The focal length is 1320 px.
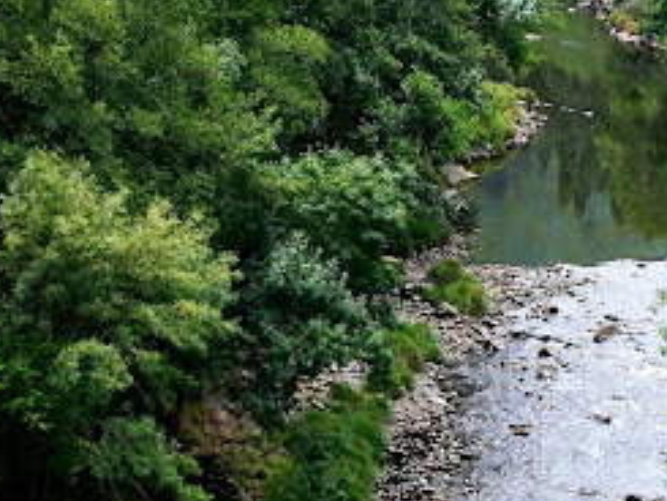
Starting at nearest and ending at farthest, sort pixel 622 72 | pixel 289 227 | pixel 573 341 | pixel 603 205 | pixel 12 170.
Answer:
pixel 12 170 → pixel 289 227 → pixel 573 341 → pixel 603 205 → pixel 622 72

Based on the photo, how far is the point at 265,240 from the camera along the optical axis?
102ft

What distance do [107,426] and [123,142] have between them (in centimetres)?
639

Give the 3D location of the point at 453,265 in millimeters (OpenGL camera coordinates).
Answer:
(4061, -509, -44616)

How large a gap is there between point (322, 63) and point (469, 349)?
9519mm

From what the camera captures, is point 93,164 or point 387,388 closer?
point 93,164

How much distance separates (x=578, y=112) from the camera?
211 ft

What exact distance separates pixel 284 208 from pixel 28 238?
8306 mm

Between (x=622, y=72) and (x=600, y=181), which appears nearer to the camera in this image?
(x=600, y=181)

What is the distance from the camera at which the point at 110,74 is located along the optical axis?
27.8 meters

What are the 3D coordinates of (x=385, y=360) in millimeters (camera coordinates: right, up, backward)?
(1222, -2562, -30867)

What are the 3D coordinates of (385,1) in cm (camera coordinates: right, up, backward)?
(172, 820, -4349)

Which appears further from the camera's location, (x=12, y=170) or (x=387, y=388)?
(x=387, y=388)

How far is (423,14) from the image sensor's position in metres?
44.6

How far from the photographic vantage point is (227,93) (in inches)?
1213

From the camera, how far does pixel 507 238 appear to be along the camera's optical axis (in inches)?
1927

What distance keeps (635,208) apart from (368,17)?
16148 millimetres

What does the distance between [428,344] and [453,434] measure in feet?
16.1

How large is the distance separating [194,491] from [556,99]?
4503 centimetres

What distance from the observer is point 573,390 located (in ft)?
120

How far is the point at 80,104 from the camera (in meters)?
27.4

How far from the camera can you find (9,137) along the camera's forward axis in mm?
28504

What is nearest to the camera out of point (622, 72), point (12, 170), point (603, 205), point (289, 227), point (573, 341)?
point (12, 170)
